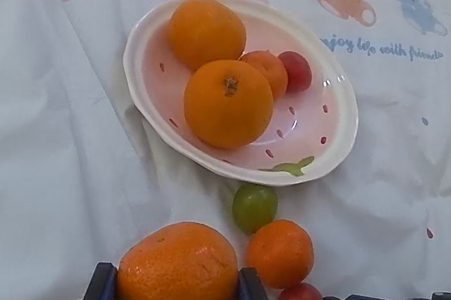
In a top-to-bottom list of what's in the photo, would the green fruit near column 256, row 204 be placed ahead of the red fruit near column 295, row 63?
no
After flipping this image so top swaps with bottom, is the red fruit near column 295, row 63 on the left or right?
right
